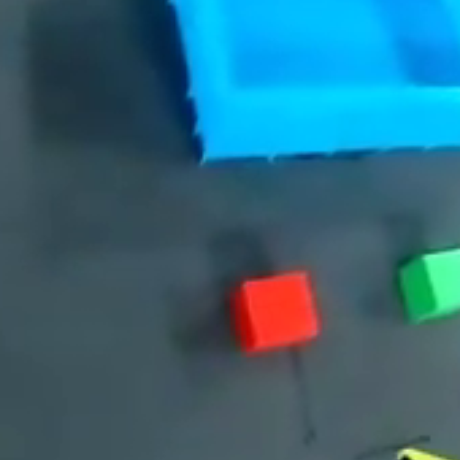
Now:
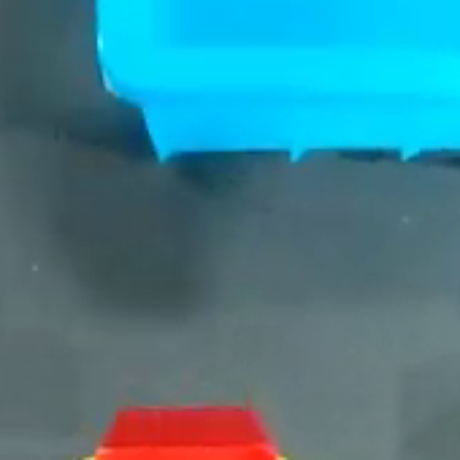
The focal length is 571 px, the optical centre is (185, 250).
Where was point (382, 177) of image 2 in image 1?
[317, 167]
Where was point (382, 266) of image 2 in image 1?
[326, 212]
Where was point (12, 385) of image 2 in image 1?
[132, 295]
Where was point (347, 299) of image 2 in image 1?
[311, 229]
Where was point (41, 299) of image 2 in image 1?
[146, 243]
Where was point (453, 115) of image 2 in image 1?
[351, 121]
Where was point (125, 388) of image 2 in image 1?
[201, 288]
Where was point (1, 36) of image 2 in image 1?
[97, 103]
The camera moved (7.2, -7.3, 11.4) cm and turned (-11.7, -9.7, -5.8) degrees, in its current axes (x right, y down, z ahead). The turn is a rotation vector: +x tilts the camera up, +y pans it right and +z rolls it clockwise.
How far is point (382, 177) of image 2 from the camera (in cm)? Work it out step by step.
In image 1: (317, 167)
Lens distortion: too large to triangulate
Estimated depth ≈ 15.8 cm
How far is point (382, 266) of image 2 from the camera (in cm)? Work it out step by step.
In image 1: (326, 212)
Lens distortion: too large to triangulate
Estimated depth ≈ 15.6 cm
